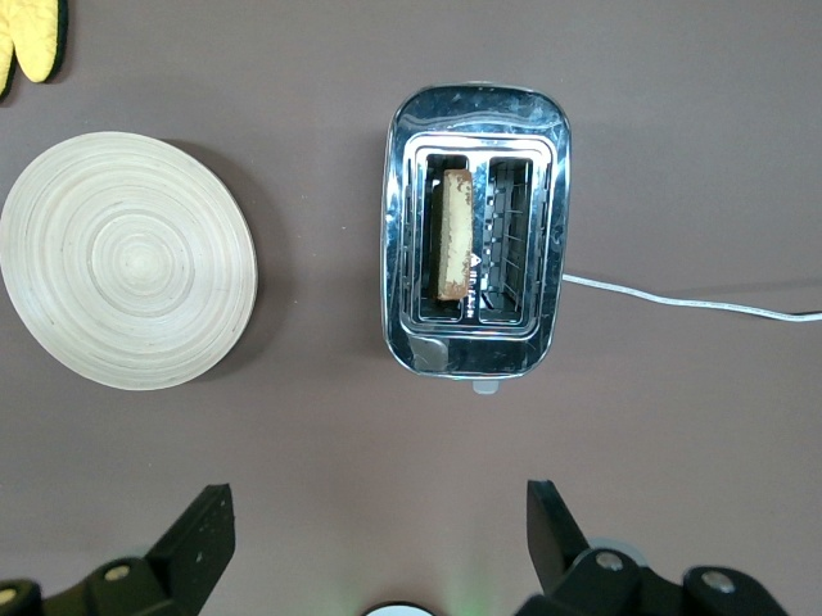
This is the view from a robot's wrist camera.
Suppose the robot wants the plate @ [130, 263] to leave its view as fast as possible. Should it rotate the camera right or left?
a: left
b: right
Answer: b
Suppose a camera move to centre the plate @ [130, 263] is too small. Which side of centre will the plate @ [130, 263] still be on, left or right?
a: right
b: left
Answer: b
